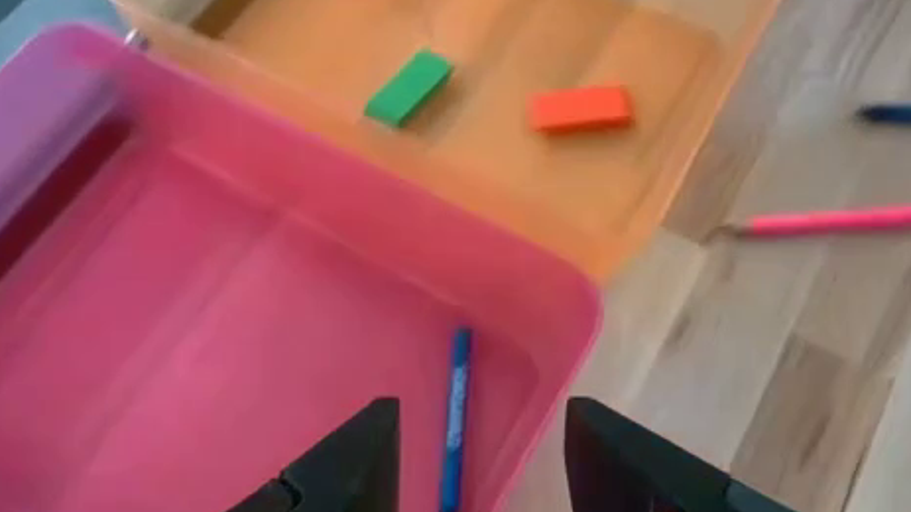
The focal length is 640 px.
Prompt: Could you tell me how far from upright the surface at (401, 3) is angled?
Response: 89°

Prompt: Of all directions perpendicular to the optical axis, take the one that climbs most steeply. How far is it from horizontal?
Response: 26°

